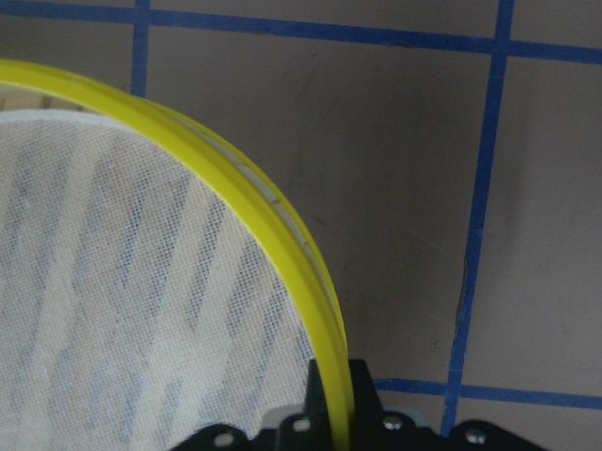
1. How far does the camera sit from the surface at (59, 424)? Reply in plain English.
Judging by eye, the surface at (59, 424) is 16.3 cm from the camera.
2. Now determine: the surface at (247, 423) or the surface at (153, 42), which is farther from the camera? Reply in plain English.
Measured from the camera, the farther of the surface at (247, 423) and the surface at (153, 42) is the surface at (153, 42).
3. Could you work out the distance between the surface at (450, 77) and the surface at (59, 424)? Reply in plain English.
The distance of the surface at (450, 77) from the surface at (59, 424) is about 28.2 cm.
